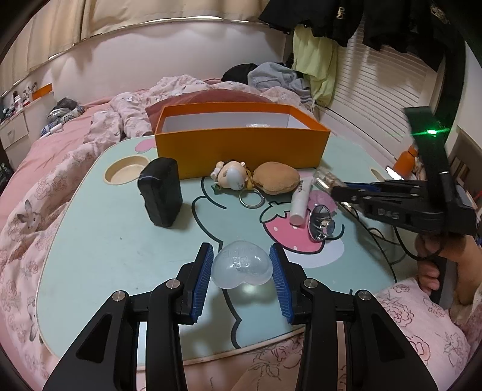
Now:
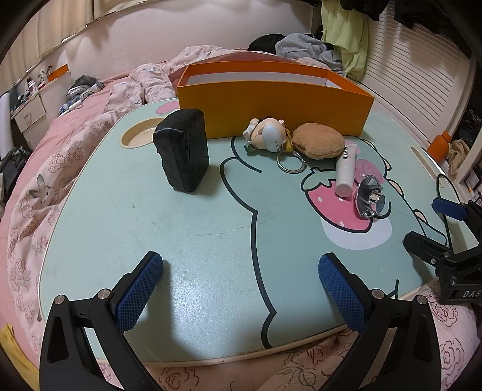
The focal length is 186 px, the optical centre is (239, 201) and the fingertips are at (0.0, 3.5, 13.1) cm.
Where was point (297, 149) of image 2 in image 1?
[256, 187]
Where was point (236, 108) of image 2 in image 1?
[205, 151]
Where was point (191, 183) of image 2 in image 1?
[168, 220]
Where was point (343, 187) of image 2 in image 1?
[296, 217]
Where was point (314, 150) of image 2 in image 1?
[270, 187]
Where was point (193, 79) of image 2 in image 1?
[168, 121]
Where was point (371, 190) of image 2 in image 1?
[323, 216]
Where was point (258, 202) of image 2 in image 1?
[223, 234]
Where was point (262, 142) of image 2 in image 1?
[227, 183]
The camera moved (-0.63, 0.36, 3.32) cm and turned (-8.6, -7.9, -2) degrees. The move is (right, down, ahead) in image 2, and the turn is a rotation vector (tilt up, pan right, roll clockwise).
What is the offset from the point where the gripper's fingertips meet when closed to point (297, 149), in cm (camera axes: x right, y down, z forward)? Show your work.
Match in image 1: (256, 187)
Lens distortion: too large to triangulate
Estimated depth ≈ 18.2 cm
Right of the camera ≈ 6.0 cm
Down from the camera ≈ -5.4 cm
Offset = (right, down, depth) - fingertips = (6.0, -5.4, 18.2) - (0.0, 3.5, 13.1) = (6.0, -8.9, 5.1) cm
Is that point where the fingertips would close? no
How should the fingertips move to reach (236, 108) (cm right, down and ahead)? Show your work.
Match in image 1: (205, 151)
Lens distortion: too large to triangulate
Estimated depth ≈ 16.9 cm
Right of the camera ≈ -0.3 cm
Down from the camera ≈ -9.3 cm
Offset = (right, down, depth) - fingertips = (-0.3, -9.3, 16.9) - (0.0, 3.5, 13.1) = (-0.3, -12.8, 3.8) cm
Is that point where the fingertips would close? no
